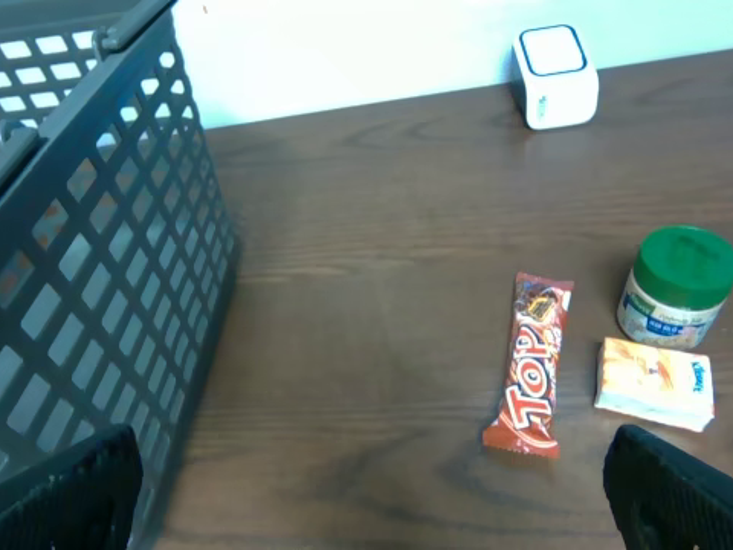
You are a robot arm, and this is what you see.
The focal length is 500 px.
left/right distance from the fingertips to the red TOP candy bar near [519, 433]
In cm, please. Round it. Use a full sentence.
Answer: To line the gripper up with the red TOP candy bar, it needs to move 11 cm right.
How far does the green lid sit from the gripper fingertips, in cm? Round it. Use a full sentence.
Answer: The green lid lies roughly 35 cm from the fingertips.
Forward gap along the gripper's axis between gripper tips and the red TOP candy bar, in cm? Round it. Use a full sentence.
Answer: Moving straight along its axis, the tool tip reaches the level of the red TOP candy bar after 20 cm.
